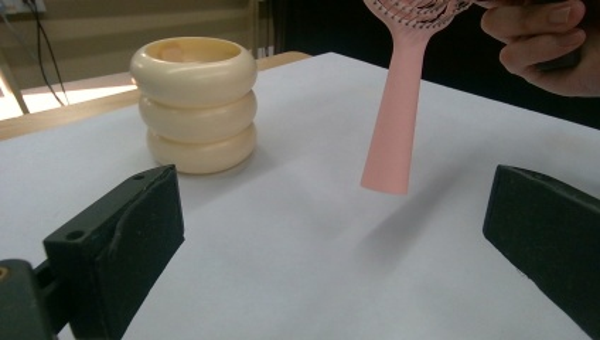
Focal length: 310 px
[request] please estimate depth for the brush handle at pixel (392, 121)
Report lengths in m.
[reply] Roughly 0.195 m.
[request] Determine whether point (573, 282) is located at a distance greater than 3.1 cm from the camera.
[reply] Yes.
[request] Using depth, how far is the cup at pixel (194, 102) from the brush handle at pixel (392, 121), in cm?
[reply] 14.8 cm
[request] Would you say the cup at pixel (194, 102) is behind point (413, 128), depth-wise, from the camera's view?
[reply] Yes.
